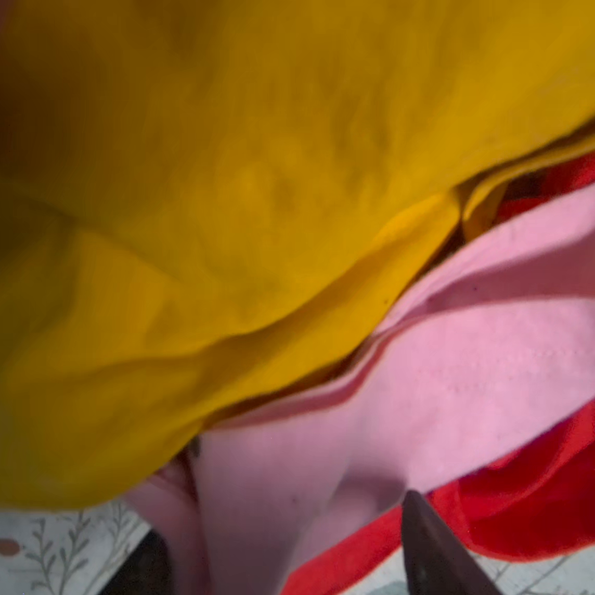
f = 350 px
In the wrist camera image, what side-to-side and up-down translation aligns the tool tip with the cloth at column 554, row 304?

Move 6.2 centimetres right and 5.2 centimetres up.

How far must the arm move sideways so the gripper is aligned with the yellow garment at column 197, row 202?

About 1.5 centimetres left.

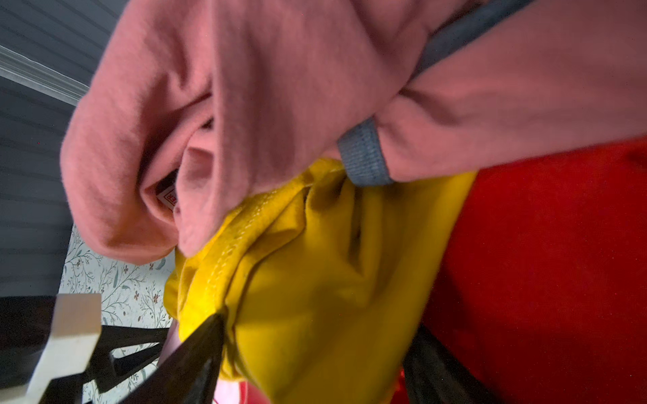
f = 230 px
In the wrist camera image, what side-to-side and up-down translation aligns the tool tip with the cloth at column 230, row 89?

Move 1.9 centimetres left and 8.5 centimetres up.

